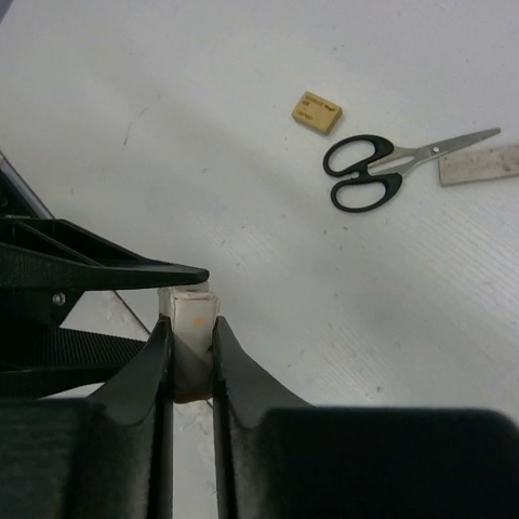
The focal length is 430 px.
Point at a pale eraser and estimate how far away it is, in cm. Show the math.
Pixel: (494, 162)
Endpoints: (485, 149), (490, 179)
Span in the image = sqrt((490 - 485)^2 + (179 - 149)^2) = 30 px
Real span: about 2.0 cm
Depth = focal length * real span / span in the image = 430 * 2.0 / 30 = 28.7 cm
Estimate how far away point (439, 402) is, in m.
0.034
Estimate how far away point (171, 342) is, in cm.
12.1
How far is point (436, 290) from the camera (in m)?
0.299
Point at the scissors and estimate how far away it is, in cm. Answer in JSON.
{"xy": [386, 151], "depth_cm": 31.2}
